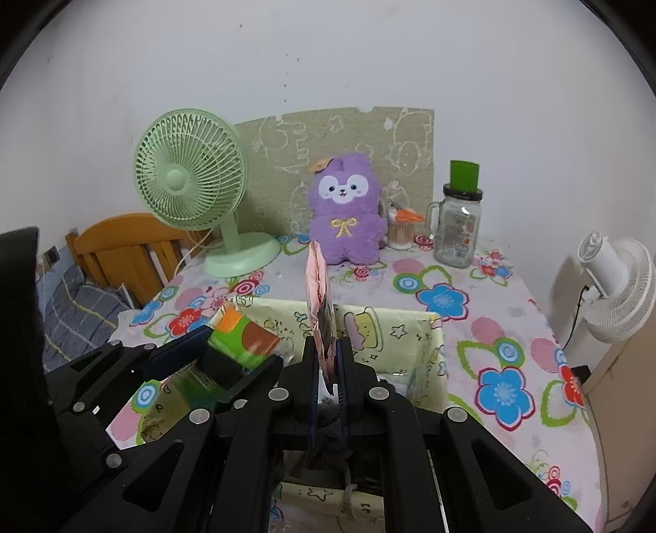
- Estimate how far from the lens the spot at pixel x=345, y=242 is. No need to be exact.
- I'd estimate 0.43 metres.
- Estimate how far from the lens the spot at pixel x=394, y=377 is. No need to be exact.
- I'd estimate 0.23 metres.
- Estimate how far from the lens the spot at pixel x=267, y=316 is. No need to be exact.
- I'd estimate 0.23 metres.
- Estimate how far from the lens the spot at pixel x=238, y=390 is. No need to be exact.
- I'd estimate 0.11 metres.
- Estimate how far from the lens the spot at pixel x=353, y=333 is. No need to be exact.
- I'd estimate 0.21 metres.
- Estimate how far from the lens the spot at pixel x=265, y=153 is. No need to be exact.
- I'd estimate 0.50 metres.
